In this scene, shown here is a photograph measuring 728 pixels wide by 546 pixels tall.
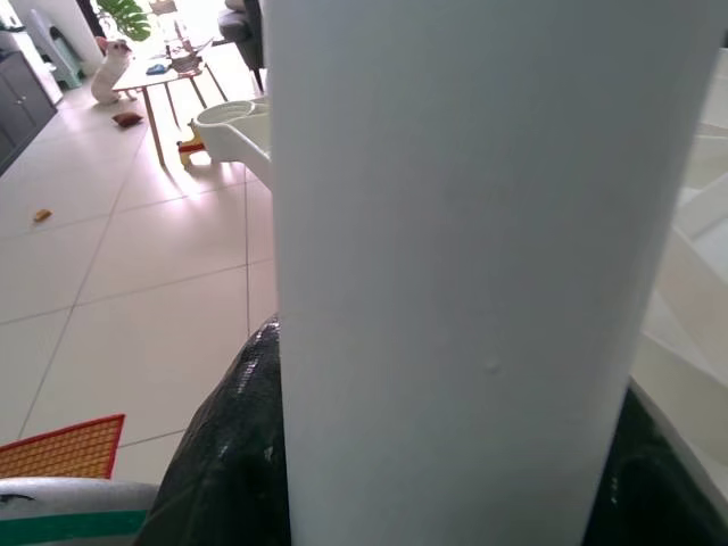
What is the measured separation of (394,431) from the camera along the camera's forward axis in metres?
0.055

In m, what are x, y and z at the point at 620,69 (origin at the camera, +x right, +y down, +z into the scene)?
(0.026, -0.020, 0.046)

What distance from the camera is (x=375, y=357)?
0.176 ft

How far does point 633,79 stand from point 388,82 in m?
0.025

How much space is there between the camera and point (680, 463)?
0.059 metres

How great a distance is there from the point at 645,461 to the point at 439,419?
0.028 metres

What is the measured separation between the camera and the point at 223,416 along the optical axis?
0.061 metres

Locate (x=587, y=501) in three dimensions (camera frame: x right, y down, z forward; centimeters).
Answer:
(2.9, 3.1, 6.0)

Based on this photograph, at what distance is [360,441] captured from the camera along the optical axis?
0.182 feet

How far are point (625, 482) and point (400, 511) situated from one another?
30 mm

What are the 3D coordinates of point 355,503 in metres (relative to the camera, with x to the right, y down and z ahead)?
(-0.001, 0.030, 0.058)

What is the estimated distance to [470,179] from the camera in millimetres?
49

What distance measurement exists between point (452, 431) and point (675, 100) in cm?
4.4

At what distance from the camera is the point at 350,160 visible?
0.051 meters

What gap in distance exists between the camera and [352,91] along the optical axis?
0.048 meters

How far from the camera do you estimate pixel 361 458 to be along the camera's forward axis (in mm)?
56
